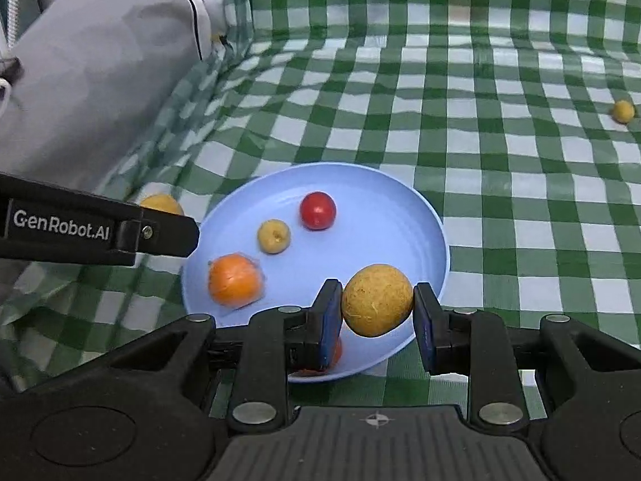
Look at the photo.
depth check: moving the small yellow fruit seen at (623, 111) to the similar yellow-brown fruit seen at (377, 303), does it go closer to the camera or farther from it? closer
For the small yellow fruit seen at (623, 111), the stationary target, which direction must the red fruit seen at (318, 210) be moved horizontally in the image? right
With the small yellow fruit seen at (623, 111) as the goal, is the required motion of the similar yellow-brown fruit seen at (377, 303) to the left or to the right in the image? right
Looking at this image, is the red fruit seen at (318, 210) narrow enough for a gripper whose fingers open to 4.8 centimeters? Yes.
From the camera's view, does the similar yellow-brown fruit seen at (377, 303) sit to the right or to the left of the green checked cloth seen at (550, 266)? left
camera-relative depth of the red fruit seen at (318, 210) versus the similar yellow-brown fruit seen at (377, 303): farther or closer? farther
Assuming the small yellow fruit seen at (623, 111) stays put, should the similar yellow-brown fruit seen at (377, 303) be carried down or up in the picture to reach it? up
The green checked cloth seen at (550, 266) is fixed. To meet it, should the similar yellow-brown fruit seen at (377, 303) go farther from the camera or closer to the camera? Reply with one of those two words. farther
